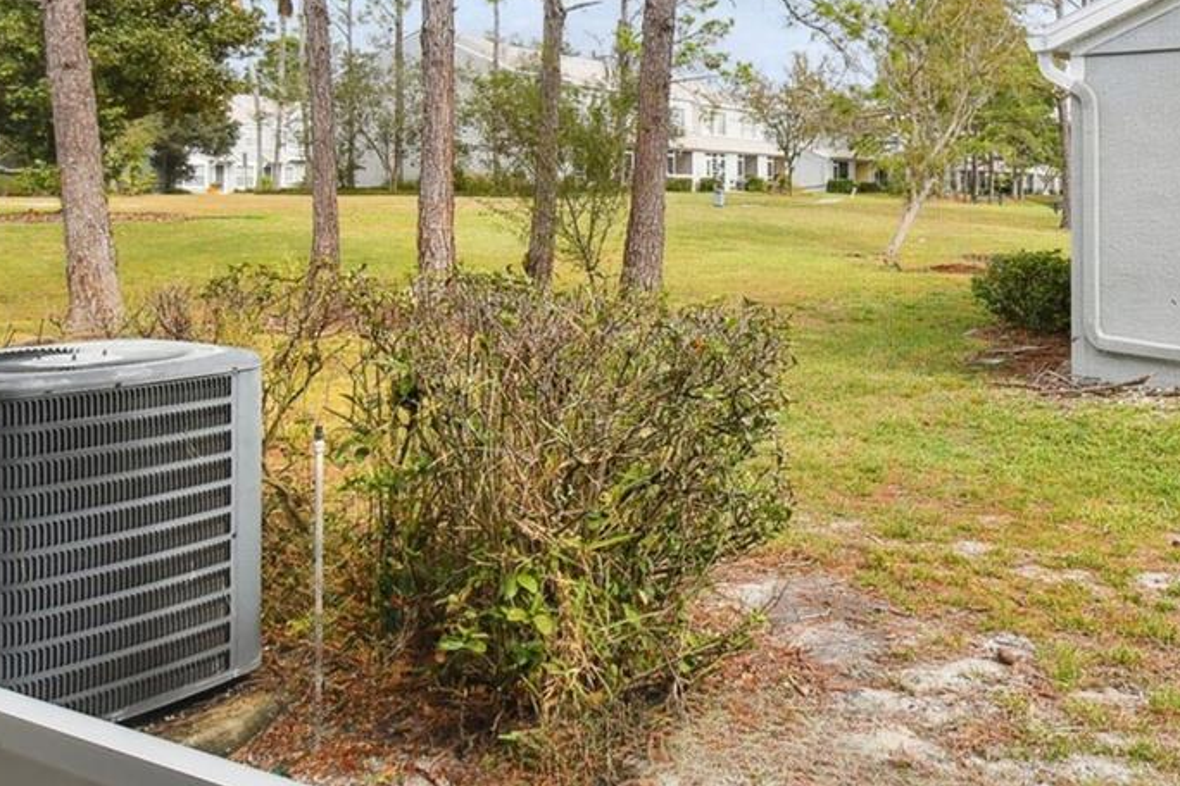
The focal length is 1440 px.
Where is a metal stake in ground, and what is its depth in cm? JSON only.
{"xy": [316, 583], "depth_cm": 299.9}
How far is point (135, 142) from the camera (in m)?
3.765
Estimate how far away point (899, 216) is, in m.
3.429
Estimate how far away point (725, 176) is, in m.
3.521
